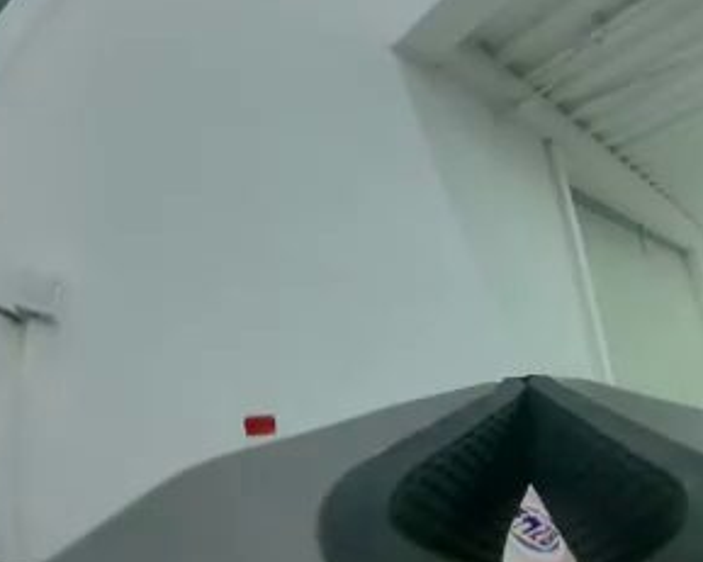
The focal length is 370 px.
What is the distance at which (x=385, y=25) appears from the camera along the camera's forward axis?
4.496ft

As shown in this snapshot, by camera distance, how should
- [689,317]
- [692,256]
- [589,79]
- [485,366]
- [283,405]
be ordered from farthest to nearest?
[692,256] → [689,317] → [589,79] → [485,366] → [283,405]

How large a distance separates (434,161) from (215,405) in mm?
1041

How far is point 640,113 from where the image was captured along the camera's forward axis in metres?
1.719

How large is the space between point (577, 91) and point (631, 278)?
64.45 inches

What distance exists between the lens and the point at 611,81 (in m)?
1.539

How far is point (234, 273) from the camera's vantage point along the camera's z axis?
89.5 centimetres

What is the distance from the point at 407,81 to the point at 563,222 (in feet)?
3.763

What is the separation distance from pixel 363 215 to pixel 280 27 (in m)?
0.685

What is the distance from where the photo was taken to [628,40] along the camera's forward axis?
1.230 metres

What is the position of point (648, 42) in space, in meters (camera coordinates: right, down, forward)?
(1.474, -1.256, 1.199)

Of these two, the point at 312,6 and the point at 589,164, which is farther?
the point at 589,164

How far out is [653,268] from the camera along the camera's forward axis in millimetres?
2671

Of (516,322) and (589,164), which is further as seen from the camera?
(589,164)

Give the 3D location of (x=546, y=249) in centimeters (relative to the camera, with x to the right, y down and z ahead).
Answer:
(91.0, -12.5, 158.2)

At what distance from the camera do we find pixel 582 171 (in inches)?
84.72

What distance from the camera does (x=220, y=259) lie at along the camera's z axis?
0.885m

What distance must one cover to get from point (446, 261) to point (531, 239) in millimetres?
590

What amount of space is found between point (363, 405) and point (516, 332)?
2.250ft

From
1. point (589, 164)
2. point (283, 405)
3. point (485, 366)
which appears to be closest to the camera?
point (283, 405)

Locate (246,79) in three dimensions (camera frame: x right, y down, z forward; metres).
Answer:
(-0.333, -0.543, 1.003)

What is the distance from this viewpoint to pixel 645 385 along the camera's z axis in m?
2.007

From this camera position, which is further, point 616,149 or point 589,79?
point 616,149
